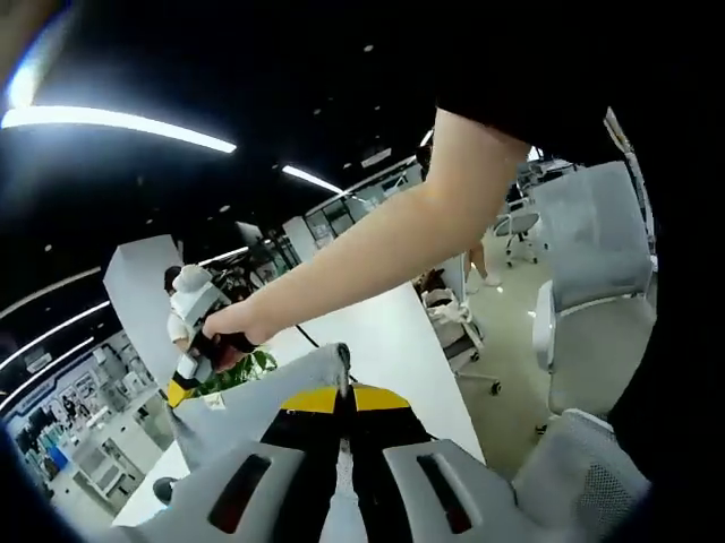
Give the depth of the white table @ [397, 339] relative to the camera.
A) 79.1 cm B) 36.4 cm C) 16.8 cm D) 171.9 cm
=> A) 79.1 cm
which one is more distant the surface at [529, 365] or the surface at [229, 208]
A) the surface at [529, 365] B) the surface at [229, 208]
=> B) the surface at [229, 208]
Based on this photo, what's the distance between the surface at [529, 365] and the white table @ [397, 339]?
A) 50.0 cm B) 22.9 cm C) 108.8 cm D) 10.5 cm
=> C) 108.8 cm
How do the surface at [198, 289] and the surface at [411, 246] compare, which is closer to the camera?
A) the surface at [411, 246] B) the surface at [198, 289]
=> A) the surface at [411, 246]
